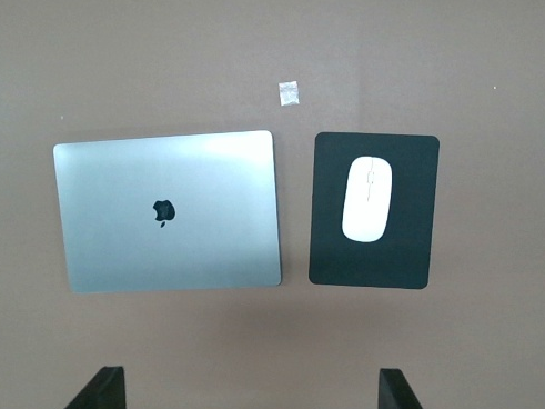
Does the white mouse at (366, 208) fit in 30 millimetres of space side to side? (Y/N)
N.
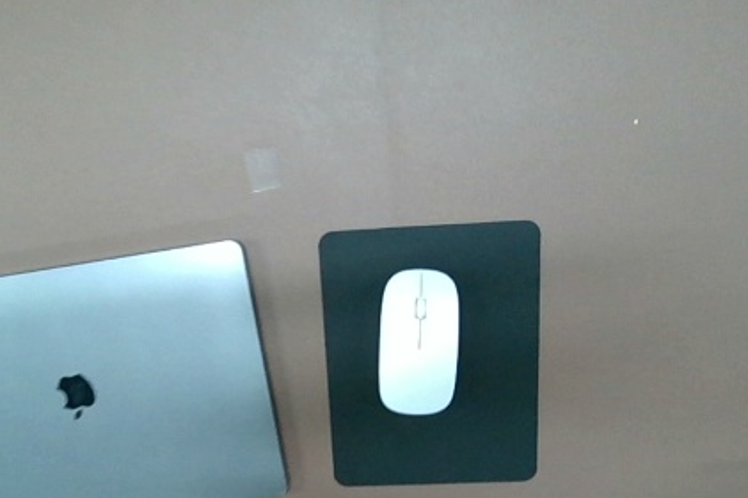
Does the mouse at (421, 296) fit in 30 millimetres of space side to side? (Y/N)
N.
